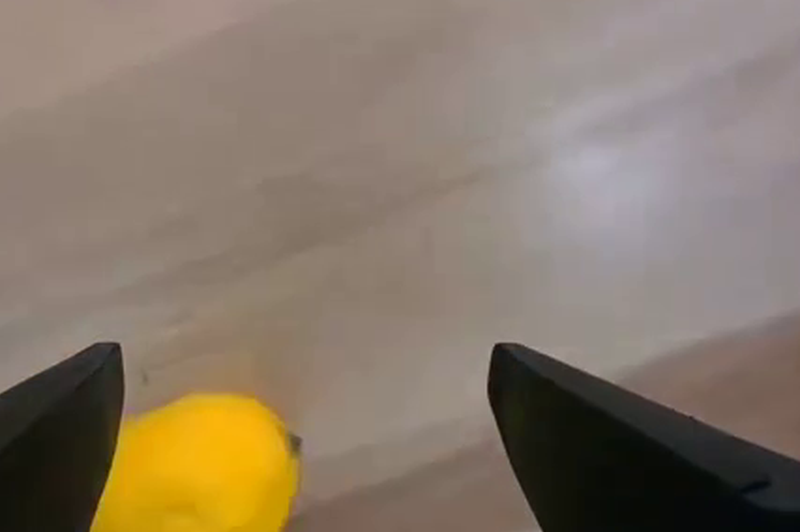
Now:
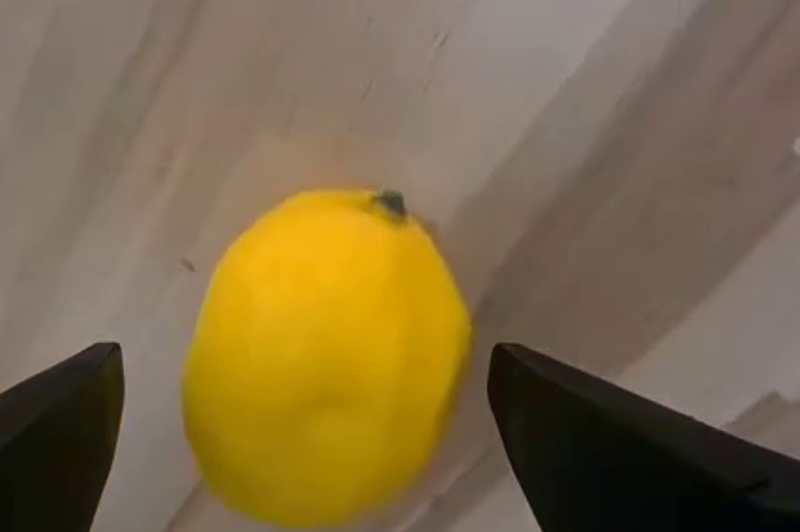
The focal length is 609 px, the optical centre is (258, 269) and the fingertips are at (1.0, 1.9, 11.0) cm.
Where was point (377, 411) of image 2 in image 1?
[217, 529]
